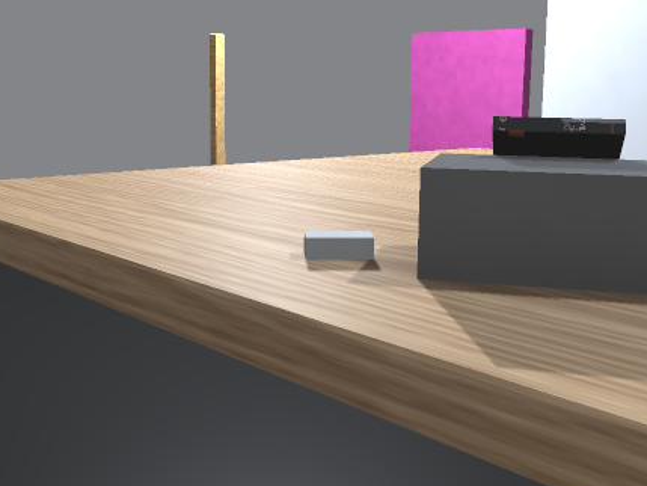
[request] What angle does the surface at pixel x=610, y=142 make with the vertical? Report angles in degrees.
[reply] 56 degrees.
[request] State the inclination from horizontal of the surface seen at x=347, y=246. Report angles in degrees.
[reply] 90 degrees.
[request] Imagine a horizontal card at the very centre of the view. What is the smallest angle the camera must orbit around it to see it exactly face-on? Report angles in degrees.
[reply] 79 degrees.
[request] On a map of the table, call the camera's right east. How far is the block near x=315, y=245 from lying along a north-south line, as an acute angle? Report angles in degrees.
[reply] 86 degrees.
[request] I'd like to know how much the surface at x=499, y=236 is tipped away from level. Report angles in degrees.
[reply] 90 degrees.
